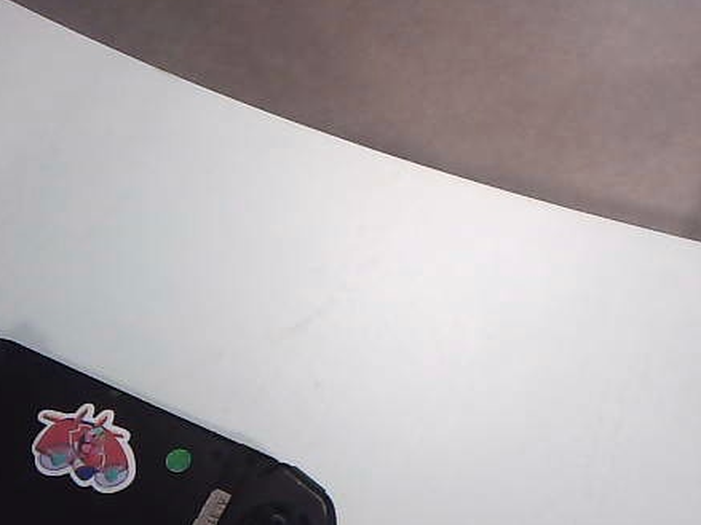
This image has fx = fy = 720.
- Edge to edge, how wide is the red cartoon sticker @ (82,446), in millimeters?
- 28 mm.
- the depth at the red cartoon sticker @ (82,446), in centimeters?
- 30.3 cm.
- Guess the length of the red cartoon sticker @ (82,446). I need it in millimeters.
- 42 mm.
